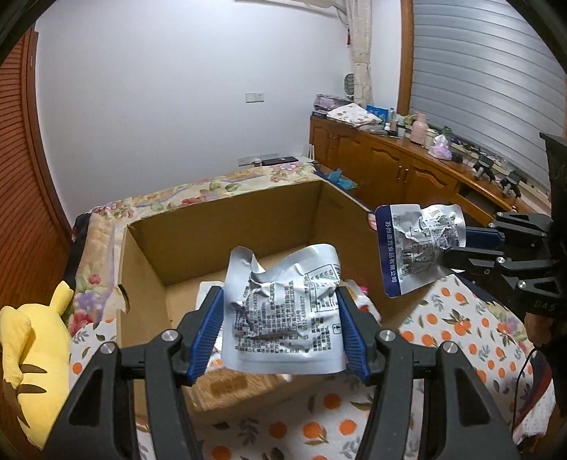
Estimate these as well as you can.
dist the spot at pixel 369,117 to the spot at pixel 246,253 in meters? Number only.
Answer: 1.88
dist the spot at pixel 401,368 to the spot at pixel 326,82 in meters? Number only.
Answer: 2.43
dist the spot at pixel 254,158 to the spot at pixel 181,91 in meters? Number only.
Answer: 0.93
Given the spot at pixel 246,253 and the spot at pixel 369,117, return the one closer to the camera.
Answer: spot at pixel 246,253
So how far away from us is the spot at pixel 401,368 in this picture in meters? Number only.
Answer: 0.06
